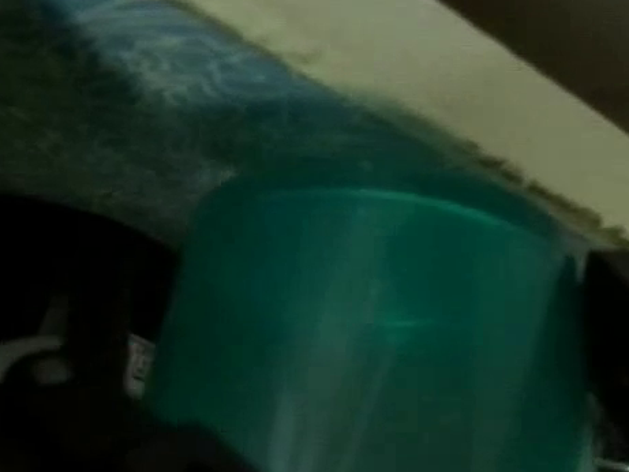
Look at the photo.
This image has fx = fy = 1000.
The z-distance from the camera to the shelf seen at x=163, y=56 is 15cm.
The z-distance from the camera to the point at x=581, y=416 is 16cm.
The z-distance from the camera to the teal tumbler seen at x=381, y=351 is 15cm.
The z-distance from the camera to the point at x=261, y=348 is 15cm.
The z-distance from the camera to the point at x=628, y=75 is 35cm.
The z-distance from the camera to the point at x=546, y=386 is 16cm.
